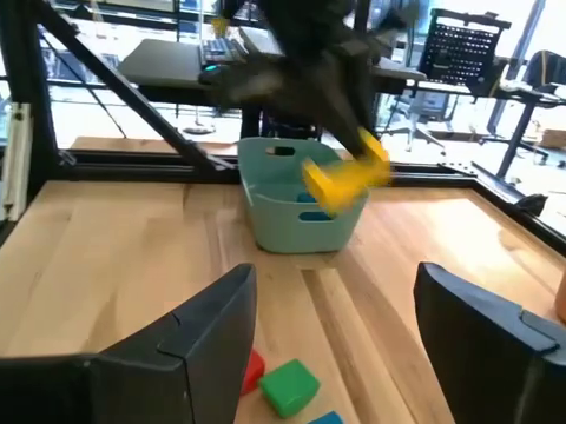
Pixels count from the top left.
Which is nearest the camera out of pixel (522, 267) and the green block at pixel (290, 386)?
The green block at pixel (290, 386).
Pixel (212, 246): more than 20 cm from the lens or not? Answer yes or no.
Yes.
